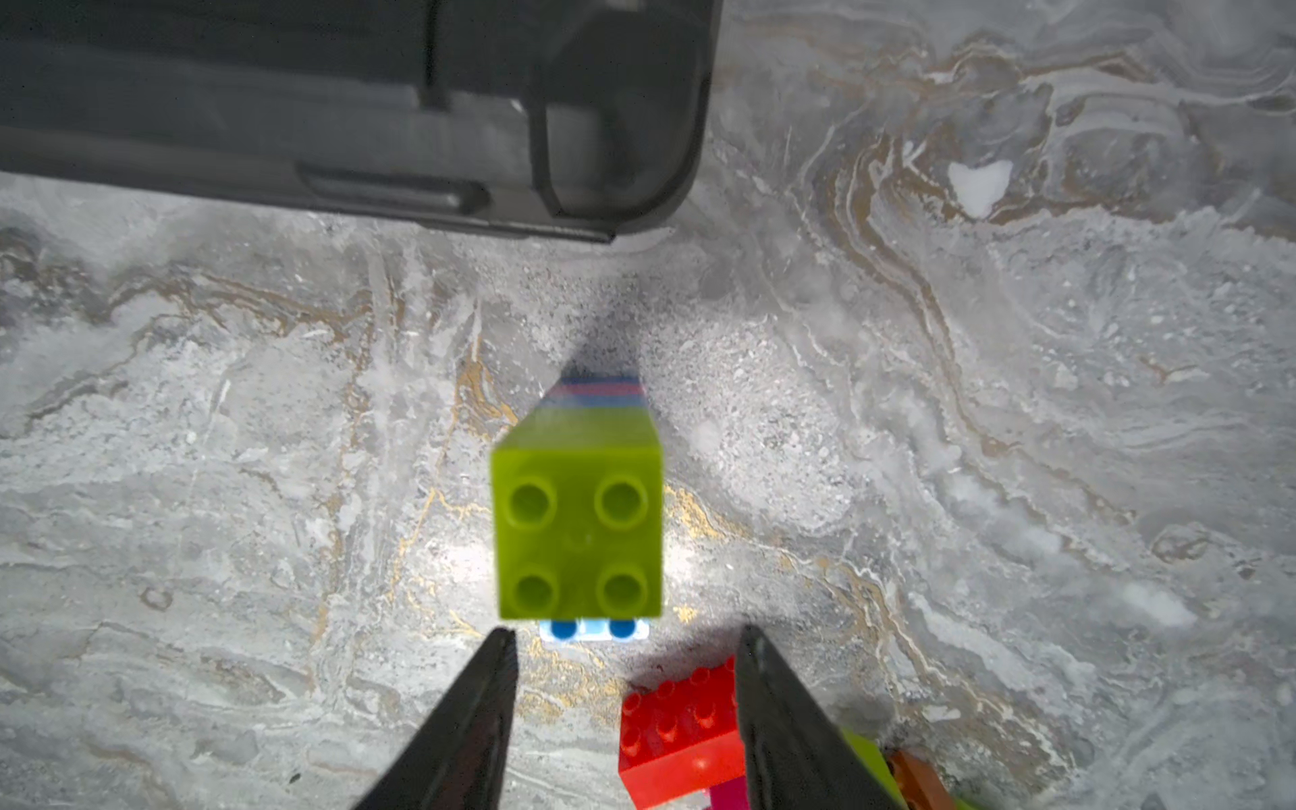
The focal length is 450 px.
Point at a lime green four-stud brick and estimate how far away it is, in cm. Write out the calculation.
Position in the image: (578, 534)
Edge pixels: (494, 511), (661, 511)
Span in the image = 661 - 494 = 167 px
Physical span ≈ 3.0 cm
Distance = focal length · physical span / span in the image = 450 · 3.0 / 167 = 8.1 cm
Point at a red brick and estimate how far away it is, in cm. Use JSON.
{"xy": [681, 728], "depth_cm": 17.8}
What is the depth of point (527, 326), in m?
0.174
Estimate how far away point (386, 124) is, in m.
0.092
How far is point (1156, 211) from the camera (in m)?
0.159
